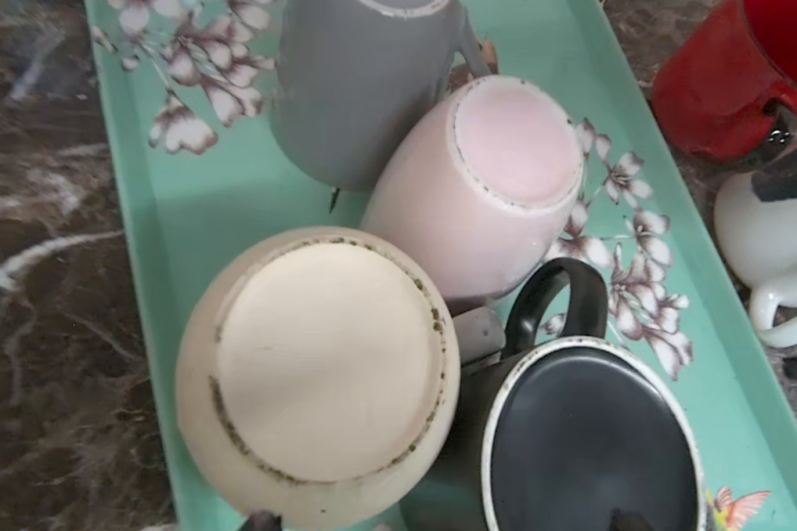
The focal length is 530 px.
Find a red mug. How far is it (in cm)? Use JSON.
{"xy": [762, 66], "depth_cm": 29.6}
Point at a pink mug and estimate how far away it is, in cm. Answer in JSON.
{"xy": [475, 194], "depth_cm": 17.5}
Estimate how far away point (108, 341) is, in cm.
21.8
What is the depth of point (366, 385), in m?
0.148
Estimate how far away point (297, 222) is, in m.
0.257
